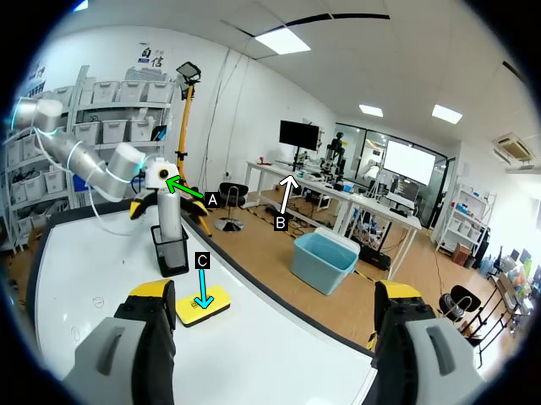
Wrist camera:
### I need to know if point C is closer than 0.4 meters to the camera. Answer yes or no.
Yes

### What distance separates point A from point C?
0.3 meters

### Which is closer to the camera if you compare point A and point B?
Point A

